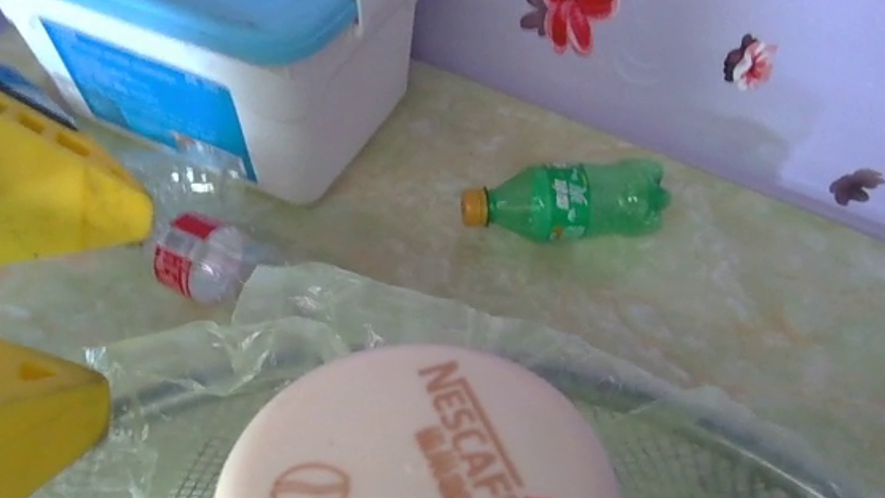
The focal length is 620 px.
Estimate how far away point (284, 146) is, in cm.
46.5
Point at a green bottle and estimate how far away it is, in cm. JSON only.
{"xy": [574, 201], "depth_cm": 47.1}
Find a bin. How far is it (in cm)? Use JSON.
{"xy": [734, 439], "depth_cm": 12.8}
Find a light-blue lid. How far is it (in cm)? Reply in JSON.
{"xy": [209, 37], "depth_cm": 37.4}
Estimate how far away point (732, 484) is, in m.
0.132
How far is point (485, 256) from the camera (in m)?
0.508
